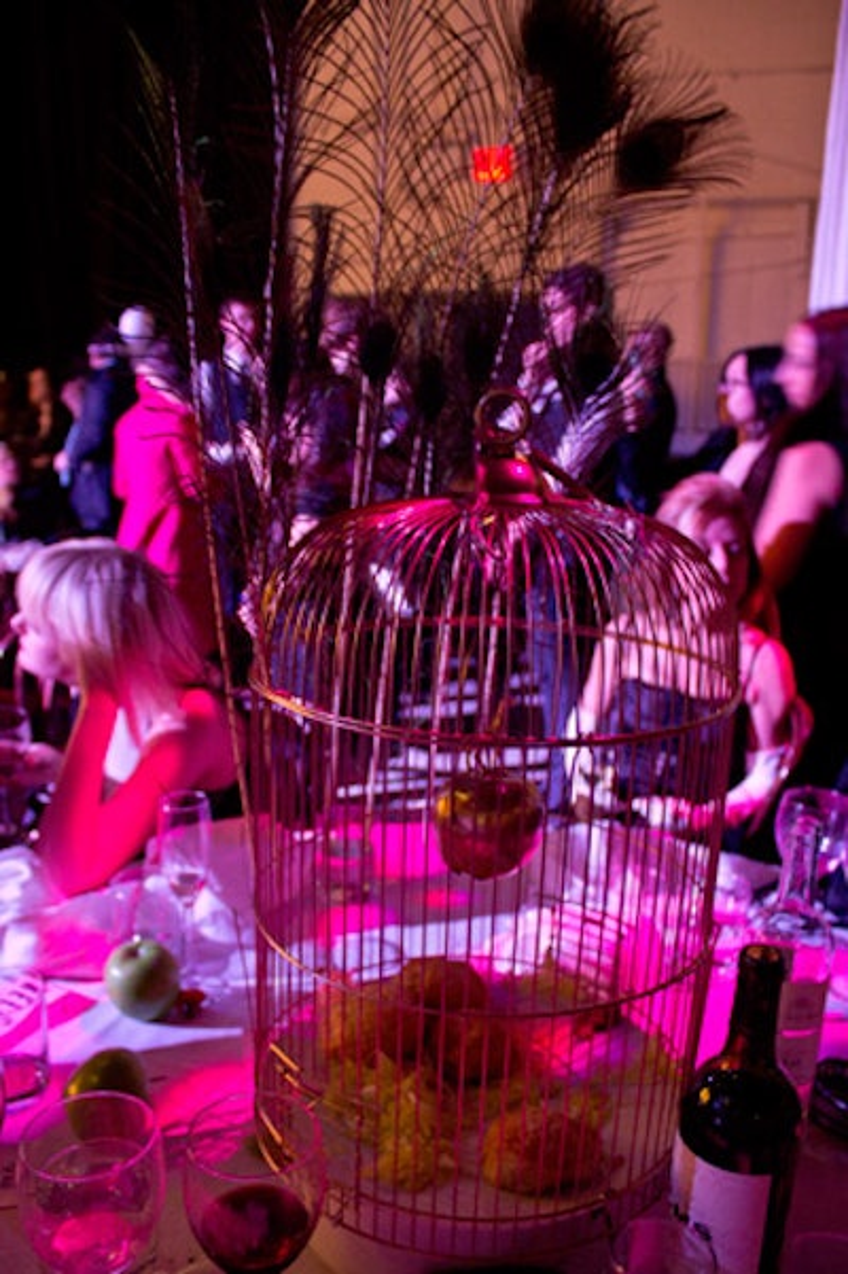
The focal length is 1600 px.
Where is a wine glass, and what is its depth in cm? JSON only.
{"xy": [185, 857], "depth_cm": 147.8}
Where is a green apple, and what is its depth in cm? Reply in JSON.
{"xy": [143, 978], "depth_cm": 135.3}
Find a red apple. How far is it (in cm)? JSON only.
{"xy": [488, 823], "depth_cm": 124.6}
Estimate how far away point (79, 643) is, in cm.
186.1
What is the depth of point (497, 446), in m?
1.137
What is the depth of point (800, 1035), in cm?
125.3
